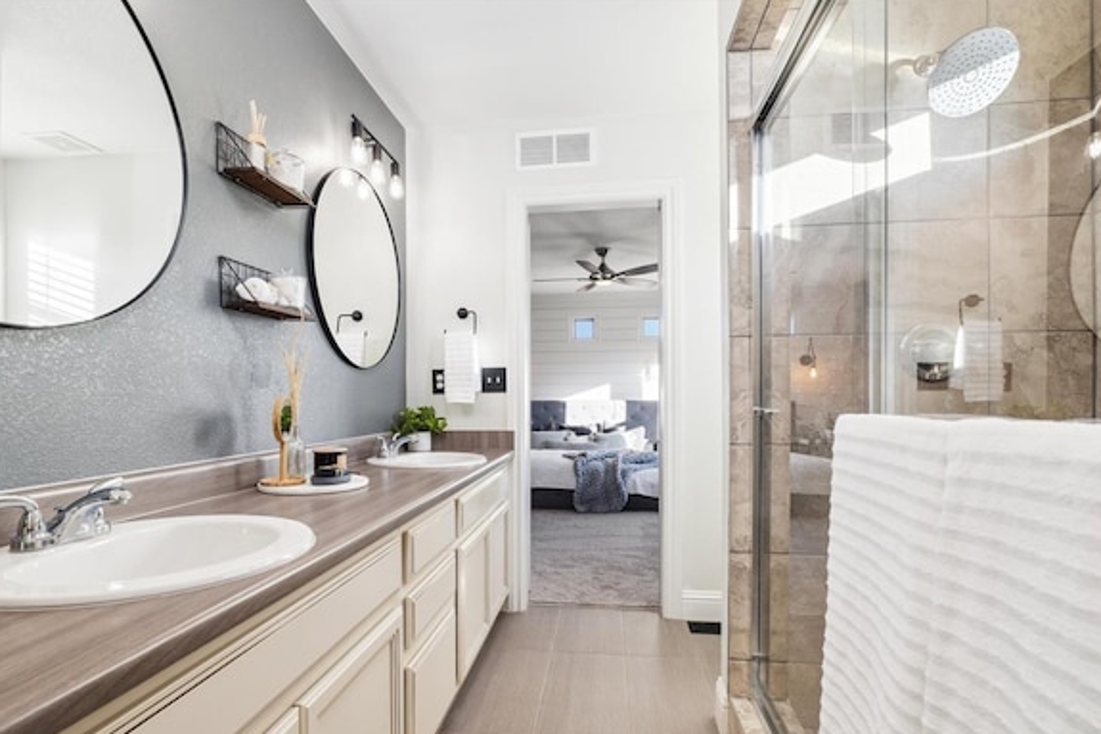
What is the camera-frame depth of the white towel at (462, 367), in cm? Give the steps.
Opposite edges: (461, 330), (462, 404)
Actual size across the view ≈ 38.7 cm
Size in pixels = sqrt((462 - 461)^2 + (404 - 330)^2) = 74 px
Focal length ≈ 550 px
Distance from the camera = focal length * actual size / size in pixels = 550 * 38.7 / 74 = 287.6 cm
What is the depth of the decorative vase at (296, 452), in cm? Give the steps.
Opposite edges: (295, 425), (299, 479)
Actual size across the view ≈ 16.3 cm
Size in pixels = sqrt((299 - 295)^2 + (479 - 425)^2) = 54 px
Distance from the camera = focal length * actual size / size in pixels = 550 * 16.3 / 54 = 166.0 cm
